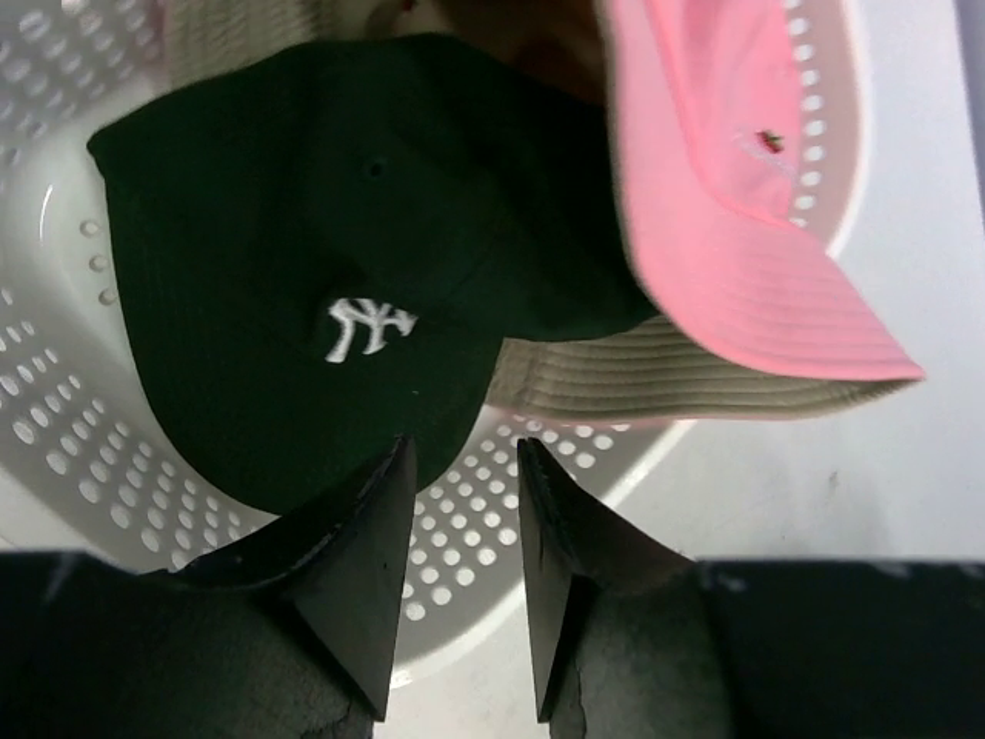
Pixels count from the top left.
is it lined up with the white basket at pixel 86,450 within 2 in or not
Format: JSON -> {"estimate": false}
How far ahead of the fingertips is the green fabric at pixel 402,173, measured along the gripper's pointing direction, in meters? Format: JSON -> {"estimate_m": 0.062}
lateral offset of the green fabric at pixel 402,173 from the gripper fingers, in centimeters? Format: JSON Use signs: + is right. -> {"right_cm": -1.9}
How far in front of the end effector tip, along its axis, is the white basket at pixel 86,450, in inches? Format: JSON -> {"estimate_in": 0.6}
